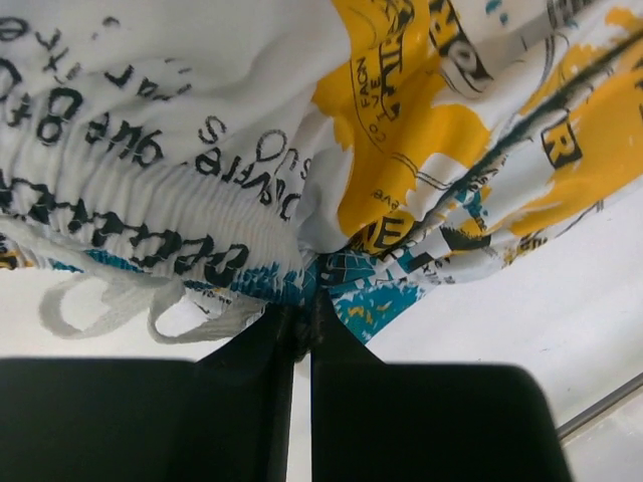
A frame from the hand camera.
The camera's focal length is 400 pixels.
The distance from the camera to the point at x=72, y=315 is 6.1 in.
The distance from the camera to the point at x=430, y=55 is 4.6 in.
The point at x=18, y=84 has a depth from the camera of 3.3 in.
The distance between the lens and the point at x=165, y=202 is 4.0 in.
